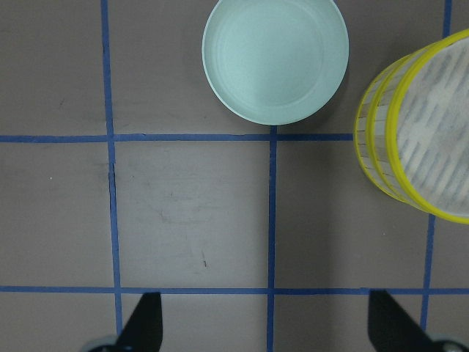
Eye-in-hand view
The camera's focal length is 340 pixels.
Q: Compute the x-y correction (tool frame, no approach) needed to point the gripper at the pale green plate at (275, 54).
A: 1.7 in right, then 7.7 in up
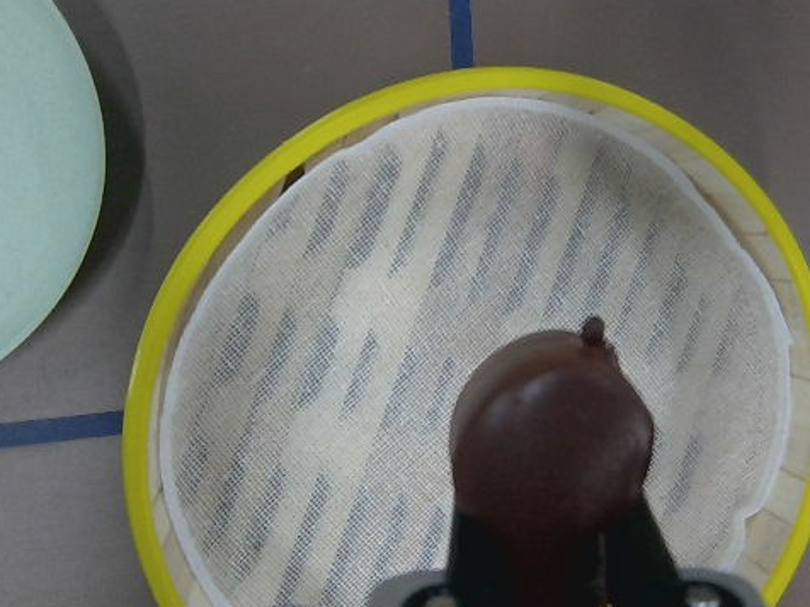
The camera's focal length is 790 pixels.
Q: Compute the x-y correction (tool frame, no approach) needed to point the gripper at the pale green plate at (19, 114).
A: 7.7 in left, then 3.8 in up
